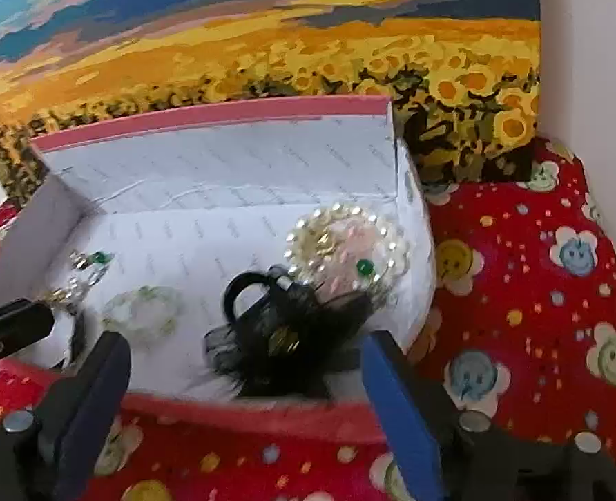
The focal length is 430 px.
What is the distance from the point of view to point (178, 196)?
319 millimetres

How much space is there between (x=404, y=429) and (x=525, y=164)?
259 millimetres

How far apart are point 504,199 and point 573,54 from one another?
0.135m

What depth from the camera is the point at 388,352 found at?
0.353ft

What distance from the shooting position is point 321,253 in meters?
0.260

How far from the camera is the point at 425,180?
303 millimetres

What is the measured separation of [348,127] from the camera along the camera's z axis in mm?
244

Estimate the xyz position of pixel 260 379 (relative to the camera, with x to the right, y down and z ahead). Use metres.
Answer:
(-0.020, 0.058, 0.184)

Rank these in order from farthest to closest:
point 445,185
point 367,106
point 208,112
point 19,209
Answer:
point 19,209, point 445,185, point 208,112, point 367,106

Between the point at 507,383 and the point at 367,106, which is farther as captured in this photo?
the point at 367,106

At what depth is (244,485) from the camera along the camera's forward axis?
18.2cm

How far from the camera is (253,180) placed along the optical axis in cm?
29.8

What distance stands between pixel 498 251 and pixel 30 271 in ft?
1.130

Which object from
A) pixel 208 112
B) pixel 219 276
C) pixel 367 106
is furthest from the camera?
pixel 219 276

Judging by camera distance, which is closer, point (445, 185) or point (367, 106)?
point (367, 106)

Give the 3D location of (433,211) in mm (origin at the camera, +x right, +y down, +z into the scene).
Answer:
(87, -26, 282)

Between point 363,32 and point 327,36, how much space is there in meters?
0.023

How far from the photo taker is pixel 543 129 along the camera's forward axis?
31.3cm

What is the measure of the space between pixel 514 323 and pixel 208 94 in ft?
0.811

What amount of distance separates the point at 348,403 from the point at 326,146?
0.532ft

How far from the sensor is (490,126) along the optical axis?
266mm

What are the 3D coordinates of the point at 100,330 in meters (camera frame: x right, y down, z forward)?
(-0.136, 0.055, 0.254)
